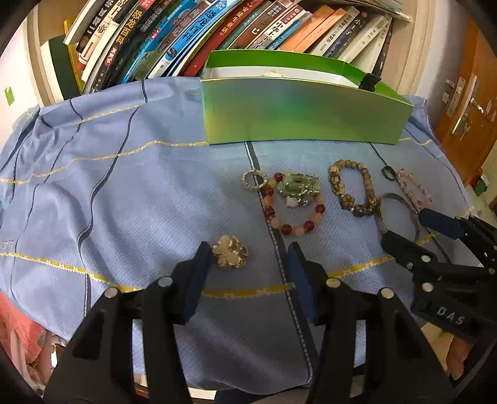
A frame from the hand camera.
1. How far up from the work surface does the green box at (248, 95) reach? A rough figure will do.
0.07 m
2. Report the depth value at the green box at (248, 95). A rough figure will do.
0.16 m
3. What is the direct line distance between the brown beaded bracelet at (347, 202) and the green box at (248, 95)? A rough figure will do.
0.13 m
